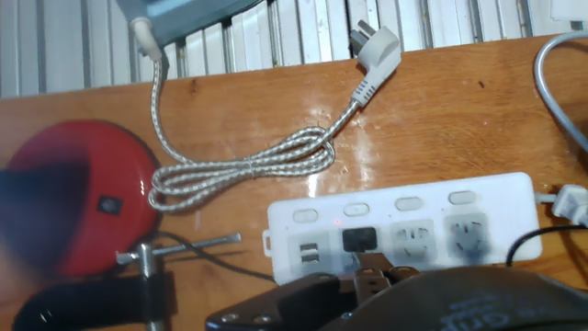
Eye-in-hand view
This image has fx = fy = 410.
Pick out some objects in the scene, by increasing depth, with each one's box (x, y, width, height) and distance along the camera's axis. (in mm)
1. white power strip: [263, 173, 276, 111]; 330 mm
2. black plug: [343, 227, 35, 26]; 332 mm
3. metal clamp: [117, 233, 125, 98]; 343 mm
4. white power plug: [350, 20, 51, 87]; 343 mm
5. grey cable: [535, 191, 22, 14]; 345 mm
6. white power plug: [130, 17, 33, 45]; 347 mm
7. red round lamp base: [2, 120, 157, 157]; 350 mm
8. grey cable: [149, 61, 211, 151]; 352 mm
9. grey cable: [534, 30, 54, 122]; 360 mm

